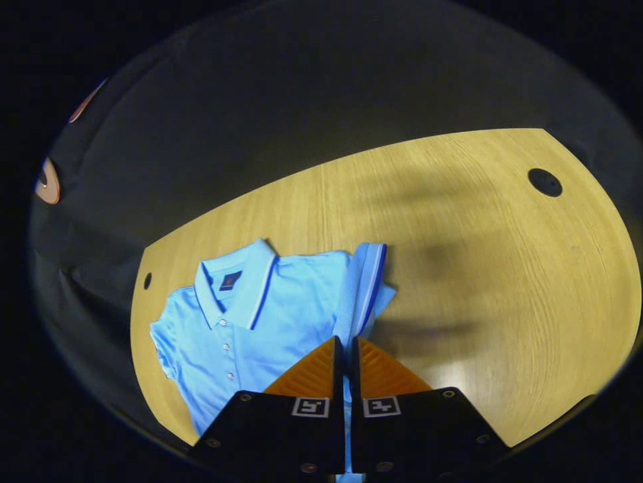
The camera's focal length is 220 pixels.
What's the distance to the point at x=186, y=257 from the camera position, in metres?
~0.377 m
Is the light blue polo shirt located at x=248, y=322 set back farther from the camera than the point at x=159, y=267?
no
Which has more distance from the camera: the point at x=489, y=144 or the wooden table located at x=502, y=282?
the point at x=489, y=144
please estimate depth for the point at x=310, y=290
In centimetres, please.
~21.5 cm
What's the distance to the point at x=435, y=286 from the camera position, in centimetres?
~17.3 cm
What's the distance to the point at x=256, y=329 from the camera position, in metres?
~0.224 m
